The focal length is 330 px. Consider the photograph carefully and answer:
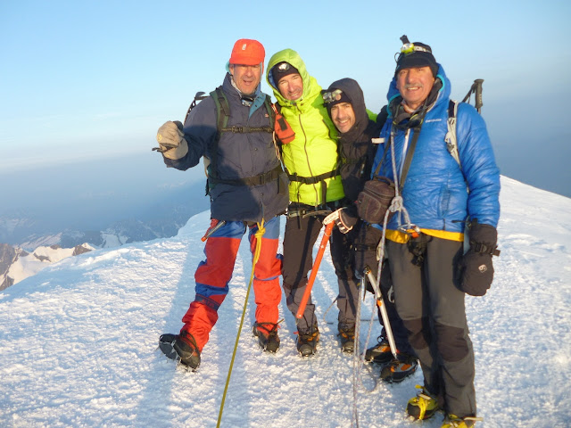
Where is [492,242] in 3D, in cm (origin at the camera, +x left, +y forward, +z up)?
(-150, 236, -21)

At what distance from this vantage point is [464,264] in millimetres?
2475

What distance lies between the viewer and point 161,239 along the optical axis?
26.8 ft

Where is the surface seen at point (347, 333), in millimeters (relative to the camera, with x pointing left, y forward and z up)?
(-761, 4000, -1462)

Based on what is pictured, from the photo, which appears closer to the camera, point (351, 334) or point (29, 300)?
point (351, 334)

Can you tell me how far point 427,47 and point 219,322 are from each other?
4124 millimetres

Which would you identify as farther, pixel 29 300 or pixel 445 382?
pixel 29 300

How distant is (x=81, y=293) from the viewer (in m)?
5.43

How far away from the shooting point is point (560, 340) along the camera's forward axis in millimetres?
3707

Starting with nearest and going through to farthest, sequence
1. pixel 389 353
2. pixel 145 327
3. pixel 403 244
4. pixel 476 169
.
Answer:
1. pixel 476 169
2. pixel 403 244
3. pixel 389 353
4. pixel 145 327

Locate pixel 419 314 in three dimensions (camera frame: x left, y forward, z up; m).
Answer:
(-1.21, 2.93, -0.90)

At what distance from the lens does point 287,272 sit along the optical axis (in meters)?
3.99

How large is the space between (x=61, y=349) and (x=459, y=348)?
4.44 m

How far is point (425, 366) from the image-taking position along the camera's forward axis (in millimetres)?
3010

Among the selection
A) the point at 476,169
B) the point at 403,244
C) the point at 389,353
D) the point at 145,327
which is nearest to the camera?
the point at 476,169

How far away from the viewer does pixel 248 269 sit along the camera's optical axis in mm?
6430

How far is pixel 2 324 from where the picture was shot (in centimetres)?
462

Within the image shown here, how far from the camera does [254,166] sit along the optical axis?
3738mm

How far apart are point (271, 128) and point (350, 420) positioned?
3.06m

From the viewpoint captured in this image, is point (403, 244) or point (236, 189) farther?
point (236, 189)

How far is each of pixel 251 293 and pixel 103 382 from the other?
2.51m

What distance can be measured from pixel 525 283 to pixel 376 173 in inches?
146

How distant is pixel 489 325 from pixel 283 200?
121 inches
